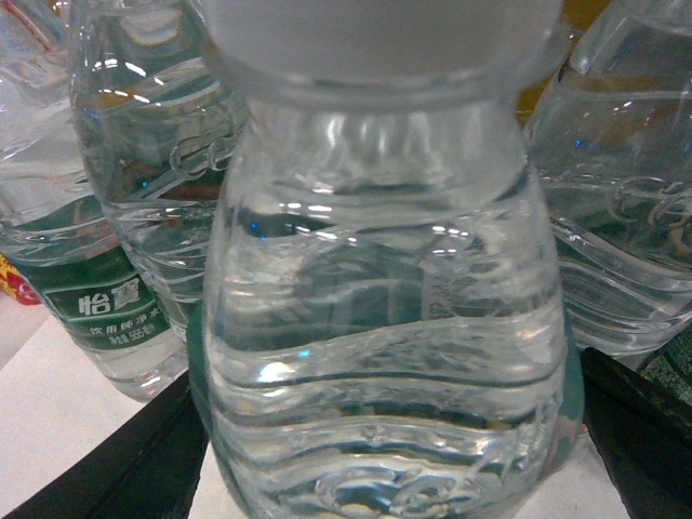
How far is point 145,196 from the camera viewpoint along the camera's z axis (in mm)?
129

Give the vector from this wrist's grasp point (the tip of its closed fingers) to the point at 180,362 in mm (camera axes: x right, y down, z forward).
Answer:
(-98, 25, 119)

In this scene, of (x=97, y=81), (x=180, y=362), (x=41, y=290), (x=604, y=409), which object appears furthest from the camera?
(x=180, y=362)

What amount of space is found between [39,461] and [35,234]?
5.80 inches

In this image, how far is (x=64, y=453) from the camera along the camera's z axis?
22.8 cm

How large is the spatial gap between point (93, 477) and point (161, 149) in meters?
0.09

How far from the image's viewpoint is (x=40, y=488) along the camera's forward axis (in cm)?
21.7

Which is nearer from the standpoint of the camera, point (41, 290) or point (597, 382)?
point (597, 382)

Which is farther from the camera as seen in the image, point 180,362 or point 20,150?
point 180,362

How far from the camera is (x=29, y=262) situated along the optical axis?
15.8 centimetres

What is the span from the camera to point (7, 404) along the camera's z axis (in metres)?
0.25

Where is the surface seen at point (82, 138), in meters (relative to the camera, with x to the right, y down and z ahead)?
(-0.079, -0.038, 0.124)

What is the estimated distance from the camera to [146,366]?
0.696 feet

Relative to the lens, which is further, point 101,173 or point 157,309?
point 157,309

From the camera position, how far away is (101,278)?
0.551 feet

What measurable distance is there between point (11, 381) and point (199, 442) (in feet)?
0.83

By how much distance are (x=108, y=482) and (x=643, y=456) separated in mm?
90

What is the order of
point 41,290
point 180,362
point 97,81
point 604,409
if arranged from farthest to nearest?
point 180,362, point 41,290, point 97,81, point 604,409

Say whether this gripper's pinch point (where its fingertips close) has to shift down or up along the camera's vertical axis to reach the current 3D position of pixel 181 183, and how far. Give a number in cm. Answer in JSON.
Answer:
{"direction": "up", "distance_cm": 4.9}

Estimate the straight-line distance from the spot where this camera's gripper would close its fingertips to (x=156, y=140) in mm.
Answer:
90

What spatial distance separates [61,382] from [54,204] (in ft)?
0.54

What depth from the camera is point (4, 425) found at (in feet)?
0.79

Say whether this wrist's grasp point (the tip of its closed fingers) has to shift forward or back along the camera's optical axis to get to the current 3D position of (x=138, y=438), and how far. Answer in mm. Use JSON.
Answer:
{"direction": "back", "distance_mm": 29}

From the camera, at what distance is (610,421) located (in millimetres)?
85

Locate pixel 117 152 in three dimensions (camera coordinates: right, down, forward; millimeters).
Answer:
(-68, -33, 122)

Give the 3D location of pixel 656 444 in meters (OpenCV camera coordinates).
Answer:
(0.053, 0.031, 0.075)
